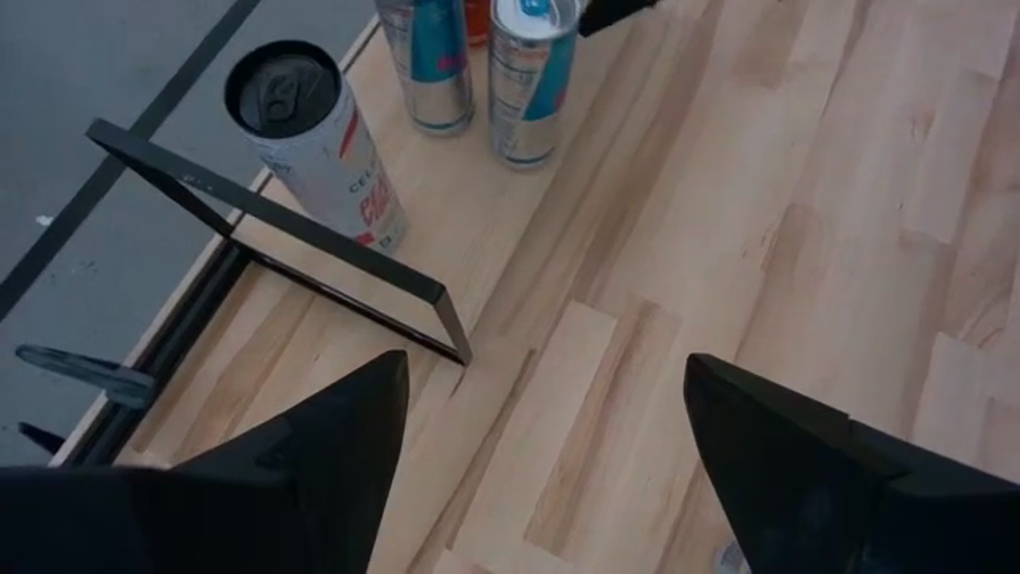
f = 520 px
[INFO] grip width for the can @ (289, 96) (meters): 0.051
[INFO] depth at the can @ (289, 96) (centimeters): 23.8
